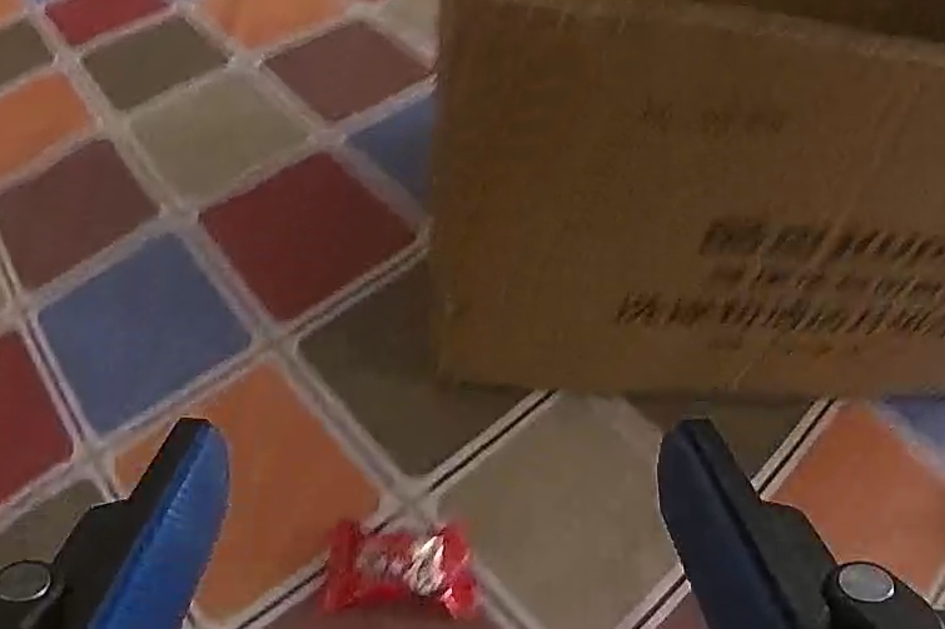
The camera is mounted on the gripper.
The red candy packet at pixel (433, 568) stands 0.6 inches high.
